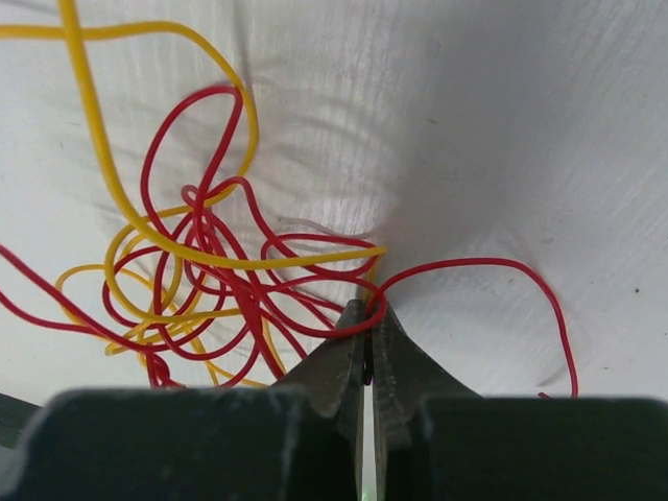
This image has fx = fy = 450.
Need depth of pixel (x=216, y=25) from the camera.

4.1 in

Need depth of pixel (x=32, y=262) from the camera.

7.7 in

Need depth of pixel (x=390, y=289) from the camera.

5.7 in

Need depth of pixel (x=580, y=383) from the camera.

5.9 in

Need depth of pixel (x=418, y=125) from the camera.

4.2 in

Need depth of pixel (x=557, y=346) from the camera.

5.5 in

